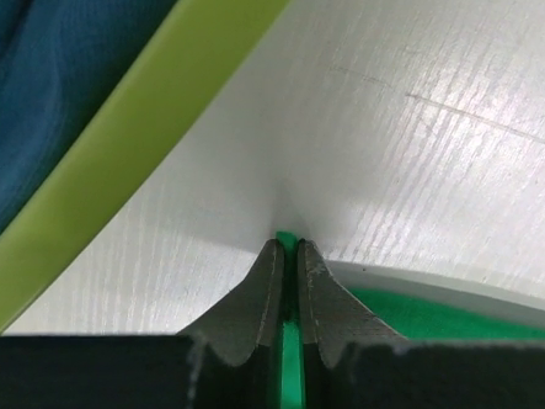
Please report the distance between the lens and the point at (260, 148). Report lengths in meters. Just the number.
0.138
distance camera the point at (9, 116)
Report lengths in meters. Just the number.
0.088
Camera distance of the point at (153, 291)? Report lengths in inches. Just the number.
6.2
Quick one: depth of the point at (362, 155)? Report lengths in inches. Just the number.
5.4
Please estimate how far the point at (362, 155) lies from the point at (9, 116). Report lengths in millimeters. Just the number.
88
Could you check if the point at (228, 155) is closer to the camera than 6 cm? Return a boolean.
false
